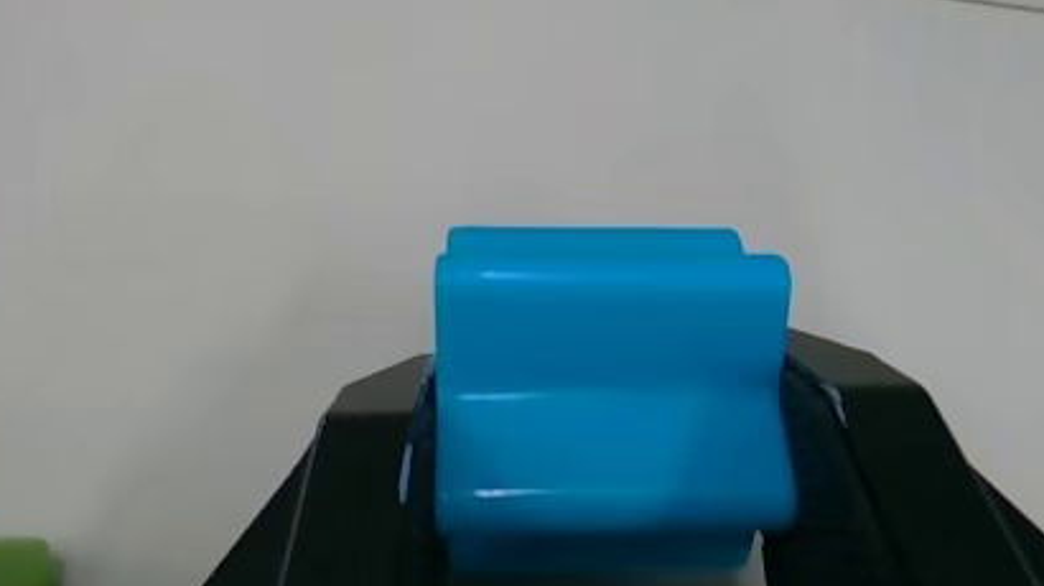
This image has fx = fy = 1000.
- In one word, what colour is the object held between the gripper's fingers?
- Blue
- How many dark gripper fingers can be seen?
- Two fingers
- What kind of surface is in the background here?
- A plain, pale grey-white surface
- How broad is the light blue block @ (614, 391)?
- 29 millimeters
